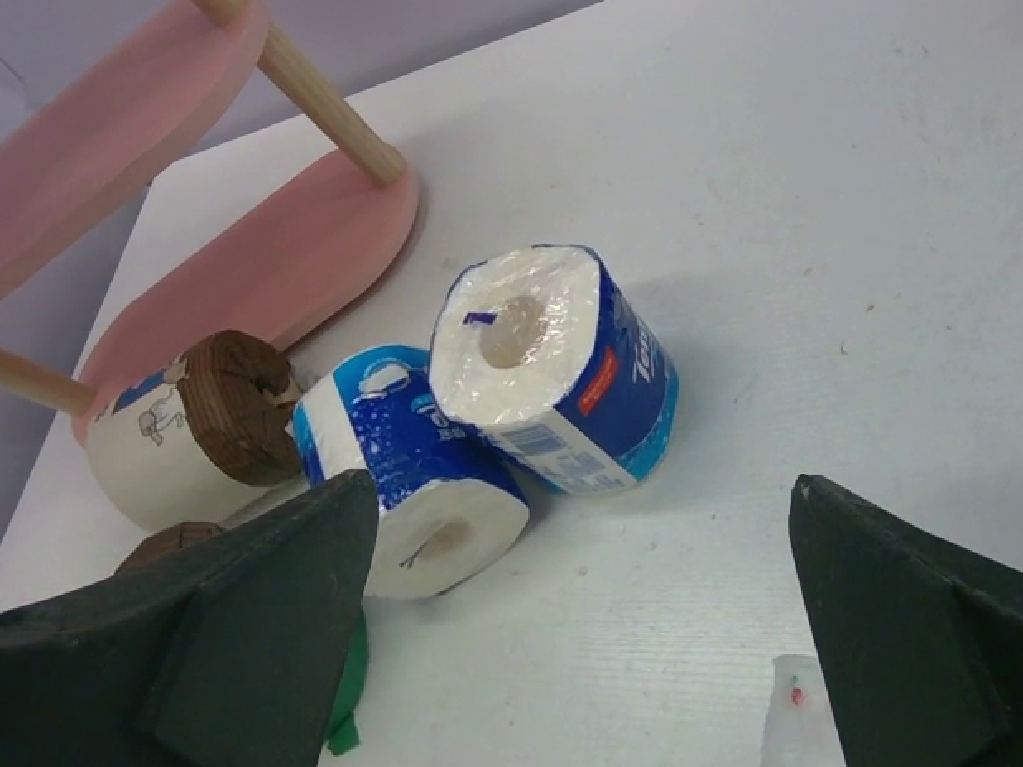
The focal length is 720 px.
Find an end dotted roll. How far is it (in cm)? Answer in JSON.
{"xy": [189, 446], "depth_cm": 46.9}
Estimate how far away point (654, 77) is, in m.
0.562
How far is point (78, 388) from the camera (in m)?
0.653
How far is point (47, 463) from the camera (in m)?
0.702
